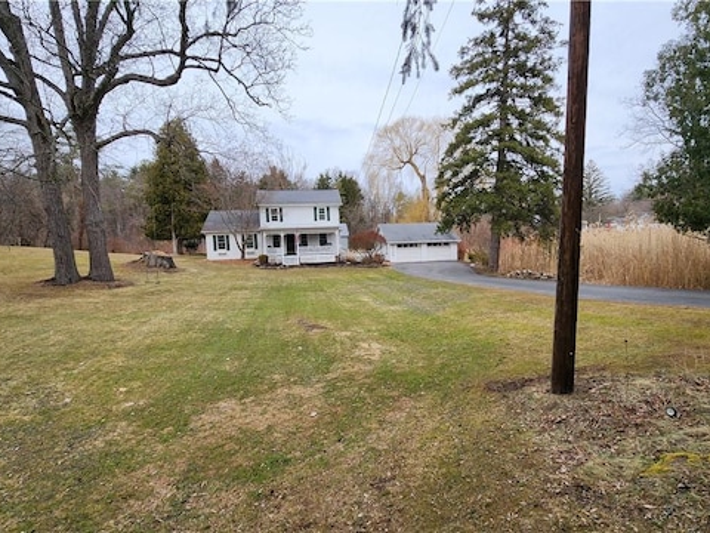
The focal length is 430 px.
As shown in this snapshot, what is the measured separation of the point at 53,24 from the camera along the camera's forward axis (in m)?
11.6

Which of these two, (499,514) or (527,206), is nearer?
(499,514)

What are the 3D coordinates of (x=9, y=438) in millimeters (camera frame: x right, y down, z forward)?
(-3053, 1532, 4038)

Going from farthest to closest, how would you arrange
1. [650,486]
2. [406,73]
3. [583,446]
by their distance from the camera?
[406,73] → [583,446] → [650,486]

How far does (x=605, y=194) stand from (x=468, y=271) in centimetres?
2946

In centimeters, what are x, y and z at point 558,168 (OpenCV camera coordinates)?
(841, -406, 1702)

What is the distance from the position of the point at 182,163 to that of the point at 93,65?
11.8 ft

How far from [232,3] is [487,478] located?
1393 cm

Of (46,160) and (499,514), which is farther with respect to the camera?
(46,160)

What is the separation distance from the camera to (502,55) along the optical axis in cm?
1738

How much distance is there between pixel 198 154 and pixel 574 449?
14352 millimetres

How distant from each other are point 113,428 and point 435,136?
129 ft

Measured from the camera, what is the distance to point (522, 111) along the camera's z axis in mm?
17362

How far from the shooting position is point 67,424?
14.0 feet

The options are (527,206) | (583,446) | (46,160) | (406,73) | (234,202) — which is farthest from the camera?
(234,202)

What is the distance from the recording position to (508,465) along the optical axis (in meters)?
2.77

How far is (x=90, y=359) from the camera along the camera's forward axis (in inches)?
247

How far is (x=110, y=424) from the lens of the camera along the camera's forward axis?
423 cm

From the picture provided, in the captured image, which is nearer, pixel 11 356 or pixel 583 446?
pixel 583 446

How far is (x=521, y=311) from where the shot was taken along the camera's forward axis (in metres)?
8.40

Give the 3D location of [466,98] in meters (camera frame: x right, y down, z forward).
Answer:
(4.95, -7.38, 18.45)

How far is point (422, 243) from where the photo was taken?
3205 cm

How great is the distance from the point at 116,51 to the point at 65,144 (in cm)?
313
